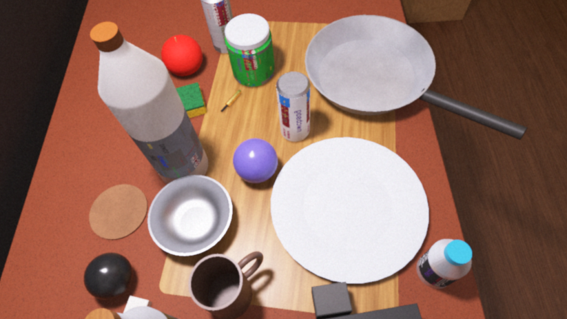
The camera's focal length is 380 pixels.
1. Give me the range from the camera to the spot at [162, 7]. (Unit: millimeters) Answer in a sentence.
In camera coordinates, the spot at [162, 7] has a depth of 891 millimetres.
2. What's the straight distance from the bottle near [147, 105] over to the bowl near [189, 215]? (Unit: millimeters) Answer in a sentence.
The 3D distance between the bottle near [147, 105] and the bowl near [189, 215] comes to 230 millimetres.
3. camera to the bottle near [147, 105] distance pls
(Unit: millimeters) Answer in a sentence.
The camera is separated from the bottle near [147, 105] by 465 millimetres.
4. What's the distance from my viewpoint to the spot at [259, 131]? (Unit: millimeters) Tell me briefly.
The spot at [259, 131] sits 709 millimetres from the camera.
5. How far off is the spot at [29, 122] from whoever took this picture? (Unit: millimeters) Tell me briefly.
The camera depth at the spot at [29, 122] is 738 millimetres.
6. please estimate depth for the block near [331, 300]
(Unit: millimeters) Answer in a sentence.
In this image, the depth of the block near [331, 300] is roughly 522 millimetres.
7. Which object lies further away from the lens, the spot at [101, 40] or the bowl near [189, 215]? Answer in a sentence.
In terms of distance to the camera, between the spot at [101, 40] and the bowl near [189, 215] the larger belongs to the bowl near [189, 215].
